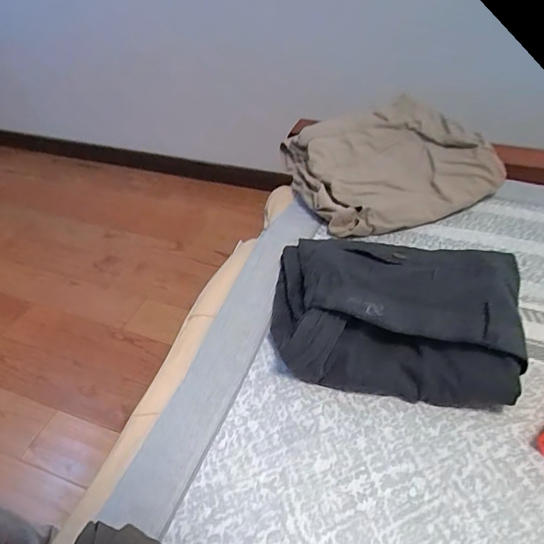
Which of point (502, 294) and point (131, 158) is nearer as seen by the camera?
point (502, 294)

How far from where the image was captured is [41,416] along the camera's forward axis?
1062 mm

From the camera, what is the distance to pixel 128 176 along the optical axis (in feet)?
6.142

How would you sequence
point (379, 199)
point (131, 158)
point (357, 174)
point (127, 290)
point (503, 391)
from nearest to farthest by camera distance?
point (503, 391) < point (379, 199) < point (357, 174) < point (127, 290) < point (131, 158)

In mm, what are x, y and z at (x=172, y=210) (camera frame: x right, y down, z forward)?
(-351, -218, 1600)

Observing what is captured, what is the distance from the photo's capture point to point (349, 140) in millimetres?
703

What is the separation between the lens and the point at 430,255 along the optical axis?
1.703ft

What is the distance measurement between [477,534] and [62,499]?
2.917 ft

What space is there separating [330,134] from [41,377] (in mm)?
937

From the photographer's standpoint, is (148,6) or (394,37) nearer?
(394,37)

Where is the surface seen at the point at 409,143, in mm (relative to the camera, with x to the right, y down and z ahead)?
(205, -191, 670)

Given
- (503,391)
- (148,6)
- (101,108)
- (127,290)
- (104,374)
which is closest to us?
(503,391)

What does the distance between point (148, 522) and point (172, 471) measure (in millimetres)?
42

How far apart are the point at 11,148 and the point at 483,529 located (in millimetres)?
2425

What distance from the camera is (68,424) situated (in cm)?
104.8

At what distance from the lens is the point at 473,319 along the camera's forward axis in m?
0.415

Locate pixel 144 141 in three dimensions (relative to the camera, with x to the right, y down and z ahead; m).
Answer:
(-0.477, -0.489, 1.686)

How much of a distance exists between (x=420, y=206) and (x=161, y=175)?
139.1cm

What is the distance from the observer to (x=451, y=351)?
40.6 centimetres

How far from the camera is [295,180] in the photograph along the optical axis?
69.5 cm

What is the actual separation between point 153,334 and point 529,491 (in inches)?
39.80

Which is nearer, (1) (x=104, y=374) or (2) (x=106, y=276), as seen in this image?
(1) (x=104, y=374)

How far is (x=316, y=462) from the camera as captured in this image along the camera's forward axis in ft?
1.298
